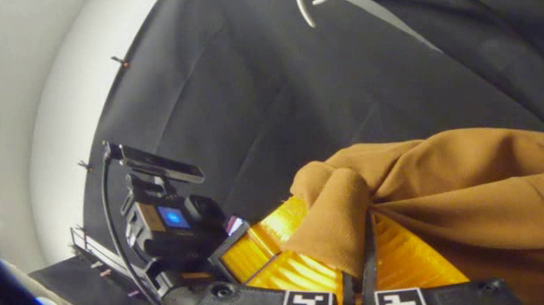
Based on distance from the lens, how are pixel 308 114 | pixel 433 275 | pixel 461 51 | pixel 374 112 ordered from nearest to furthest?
pixel 433 275 → pixel 461 51 → pixel 374 112 → pixel 308 114

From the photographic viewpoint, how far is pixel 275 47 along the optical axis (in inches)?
41.91

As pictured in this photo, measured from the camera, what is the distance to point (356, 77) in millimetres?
968

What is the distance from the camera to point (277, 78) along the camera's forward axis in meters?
1.15

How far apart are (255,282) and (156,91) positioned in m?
1.44

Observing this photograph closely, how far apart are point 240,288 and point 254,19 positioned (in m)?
1.17

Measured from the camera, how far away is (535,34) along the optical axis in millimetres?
442

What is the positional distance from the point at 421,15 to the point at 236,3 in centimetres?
76.5

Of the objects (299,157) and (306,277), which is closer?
(306,277)

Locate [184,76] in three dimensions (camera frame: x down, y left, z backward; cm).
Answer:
(-39.0, 44.8, -128.5)

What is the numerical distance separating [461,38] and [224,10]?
975 millimetres

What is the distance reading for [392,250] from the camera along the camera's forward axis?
0.334 ft

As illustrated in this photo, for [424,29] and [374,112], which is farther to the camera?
[374,112]

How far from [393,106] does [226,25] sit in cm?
81.2

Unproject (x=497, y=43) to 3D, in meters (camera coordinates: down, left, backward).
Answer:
(-0.366, -0.680, -0.588)

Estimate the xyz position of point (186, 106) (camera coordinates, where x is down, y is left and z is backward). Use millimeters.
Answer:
(-242, 446, -1365)

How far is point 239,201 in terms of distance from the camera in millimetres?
1311

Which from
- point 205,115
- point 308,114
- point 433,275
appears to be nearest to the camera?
point 433,275

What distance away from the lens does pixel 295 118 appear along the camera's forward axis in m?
1.27

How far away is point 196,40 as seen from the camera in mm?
1182

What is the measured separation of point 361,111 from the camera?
1.04 metres

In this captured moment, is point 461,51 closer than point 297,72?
Yes

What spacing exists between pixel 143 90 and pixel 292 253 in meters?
1.48
